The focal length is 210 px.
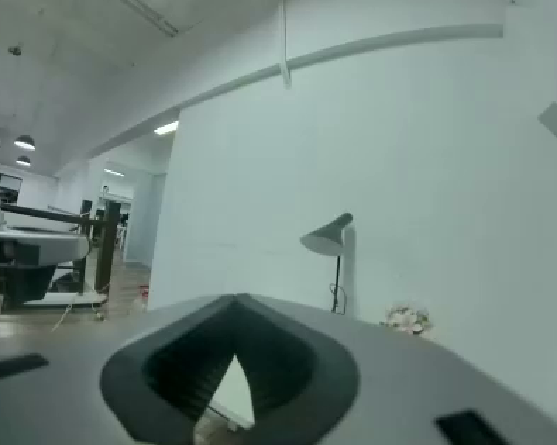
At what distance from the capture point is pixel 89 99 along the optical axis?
3110 mm

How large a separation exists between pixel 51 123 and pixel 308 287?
7.08 metres

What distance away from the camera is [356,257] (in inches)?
35.12

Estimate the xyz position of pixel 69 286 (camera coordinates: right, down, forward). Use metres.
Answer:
(-2.519, 0.936, 1.866)

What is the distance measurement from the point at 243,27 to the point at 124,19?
208.1 centimetres

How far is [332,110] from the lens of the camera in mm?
1014

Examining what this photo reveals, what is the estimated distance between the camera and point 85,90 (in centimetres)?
291.8

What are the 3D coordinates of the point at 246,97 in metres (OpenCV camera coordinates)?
(-0.198, -0.857, 1.294)

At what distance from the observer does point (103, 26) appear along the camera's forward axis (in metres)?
1.60

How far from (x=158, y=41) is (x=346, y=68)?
3.01 meters

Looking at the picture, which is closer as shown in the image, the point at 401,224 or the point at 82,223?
the point at 401,224

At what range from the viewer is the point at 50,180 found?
3.96 m

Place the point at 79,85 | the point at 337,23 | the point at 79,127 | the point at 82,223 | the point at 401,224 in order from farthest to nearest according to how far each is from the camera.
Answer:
1. the point at 79,127
2. the point at 79,85
3. the point at 82,223
4. the point at 337,23
5. the point at 401,224

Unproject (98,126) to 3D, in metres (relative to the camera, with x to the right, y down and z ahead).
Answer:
(-3.362, -1.760, 2.814)

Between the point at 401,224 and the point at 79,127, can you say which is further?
the point at 79,127

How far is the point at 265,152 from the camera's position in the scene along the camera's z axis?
115.3cm

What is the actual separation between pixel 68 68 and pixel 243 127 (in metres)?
4.56

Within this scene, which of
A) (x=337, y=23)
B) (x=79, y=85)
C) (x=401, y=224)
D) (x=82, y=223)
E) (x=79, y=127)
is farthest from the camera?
(x=79, y=127)

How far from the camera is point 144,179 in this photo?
447.3 centimetres

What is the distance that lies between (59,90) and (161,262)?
5.53 meters

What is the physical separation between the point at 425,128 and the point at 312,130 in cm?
53.2

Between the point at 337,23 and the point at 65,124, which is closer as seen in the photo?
the point at 337,23

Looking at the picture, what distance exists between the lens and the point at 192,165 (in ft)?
4.68
